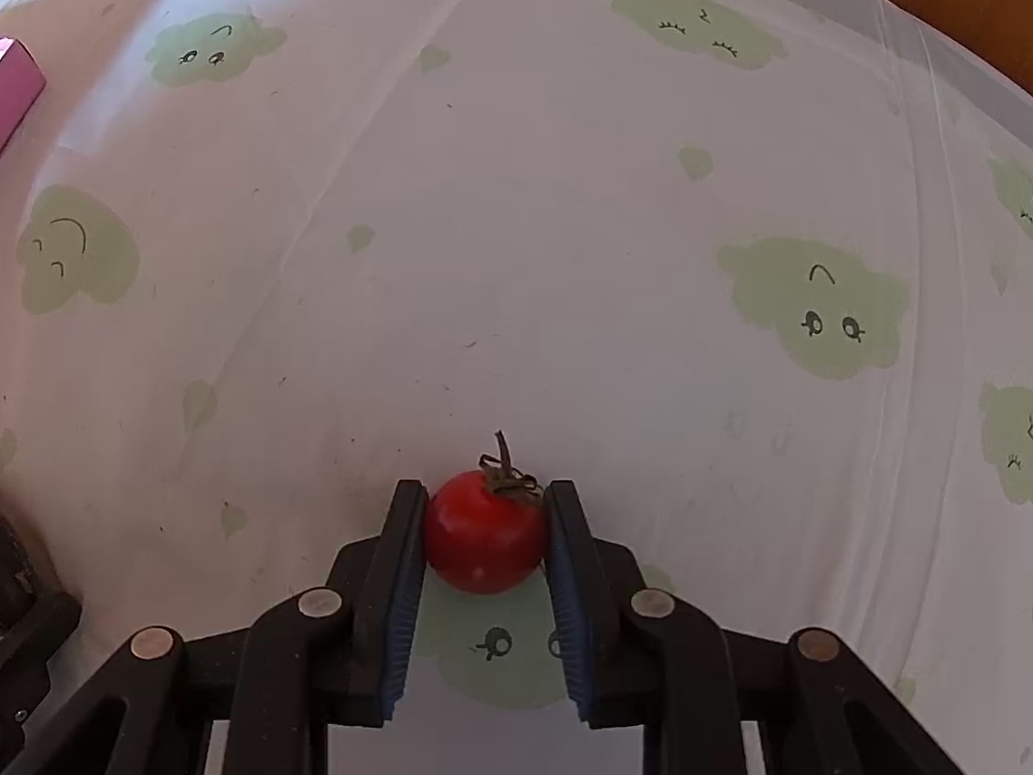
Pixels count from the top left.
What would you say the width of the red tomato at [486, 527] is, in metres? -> 0.028 metres
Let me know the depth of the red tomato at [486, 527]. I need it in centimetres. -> 10.5 centimetres
